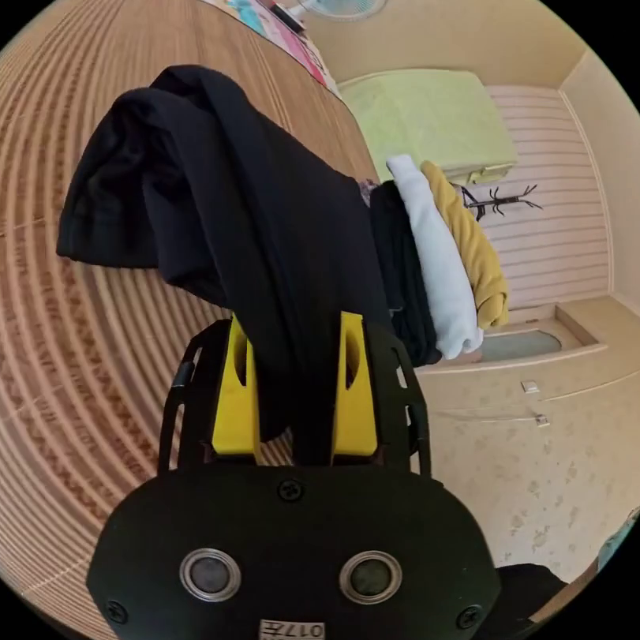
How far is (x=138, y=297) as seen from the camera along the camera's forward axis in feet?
0.344

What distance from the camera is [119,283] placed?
94 mm

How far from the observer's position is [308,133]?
0.312 meters

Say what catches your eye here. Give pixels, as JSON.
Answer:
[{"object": "striped bed mat", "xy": [21, 341]}, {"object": "black pants", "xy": [234, 207]}]

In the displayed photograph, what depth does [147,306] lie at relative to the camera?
11.0 cm

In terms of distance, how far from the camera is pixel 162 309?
0.117 meters
